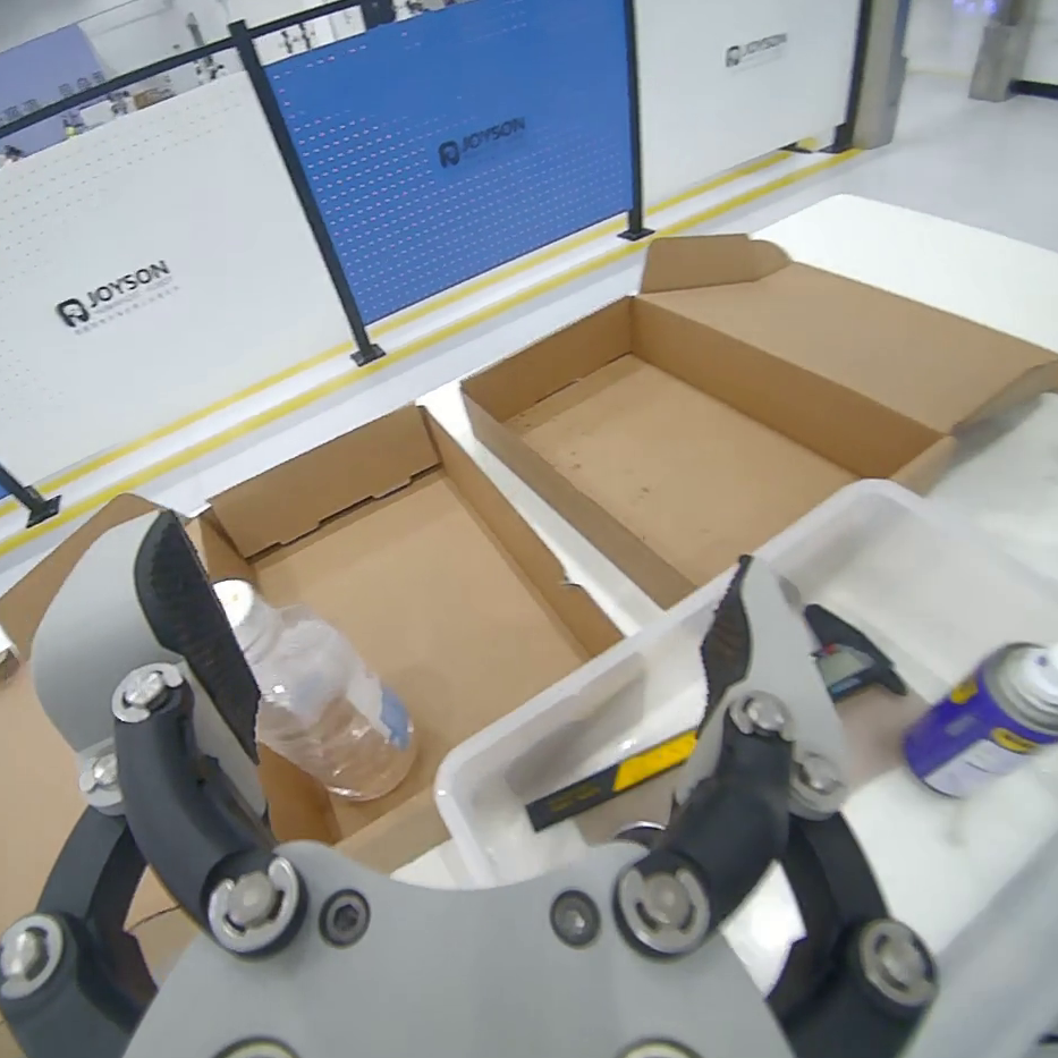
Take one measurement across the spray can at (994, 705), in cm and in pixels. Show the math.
Actual span ≈ 4.5 cm
Edges: (974, 670), (1027, 762)
Apparent span = √((1027 − 974)² + (762 − 670)²) = 106 px
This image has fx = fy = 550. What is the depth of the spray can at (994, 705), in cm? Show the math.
Depth = focal length × actual span ÷ apparent span = 550 × 4.5 ÷ 106 = 23.3 cm
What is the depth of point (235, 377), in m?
2.225
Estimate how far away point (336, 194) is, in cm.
197.3
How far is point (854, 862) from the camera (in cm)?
7.4
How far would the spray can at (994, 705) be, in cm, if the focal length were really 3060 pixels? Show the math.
Depth = focal length × actual span ÷ apparent span = 3060 × 4.5 ÷ 106 = 129.9 cm
